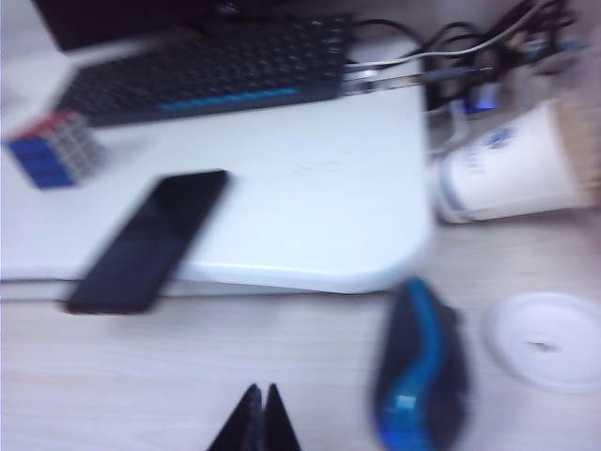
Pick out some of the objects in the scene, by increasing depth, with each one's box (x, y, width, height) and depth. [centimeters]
1. black and blue mouse: [375, 278, 94, 173], 19.0 cm
2. white plastic lid: [485, 292, 116, 101], 24.6 cm
3. white paper cup: [430, 101, 161, 122], 27.8 cm
4. black smartphone: [66, 170, 161, 144], 27.8 cm
5. rubik's cube: [7, 110, 95, 79], 41.7 cm
6. white cable: [429, 100, 41, 56], 42.4 cm
7. white cable: [346, 0, 199, 70], 48.7 cm
8. black keyboard: [55, 15, 295, 111], 49.8 cm
9. black cable: [352, 19, 72, 27], 57.8 cm

